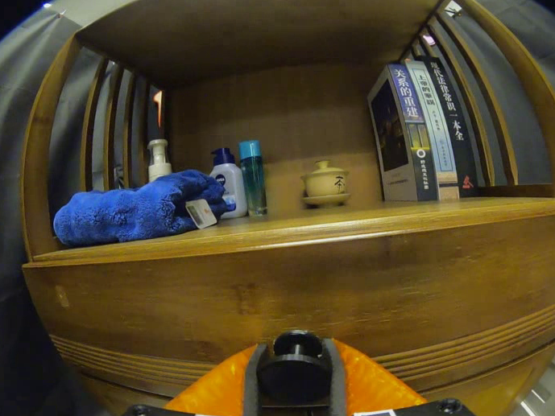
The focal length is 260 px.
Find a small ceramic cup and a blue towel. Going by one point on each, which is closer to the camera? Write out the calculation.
Small ceramic cup: pixel (325, 180), depth ≈ 41.8 cm
Blue towel: pixel (121, 214), depth ≈ 19.9 cm
Compare the depths: 19.9 < 41.8
Answer: blue towel
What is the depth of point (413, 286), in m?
0.152
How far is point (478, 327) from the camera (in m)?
0.152
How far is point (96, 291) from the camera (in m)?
0.168
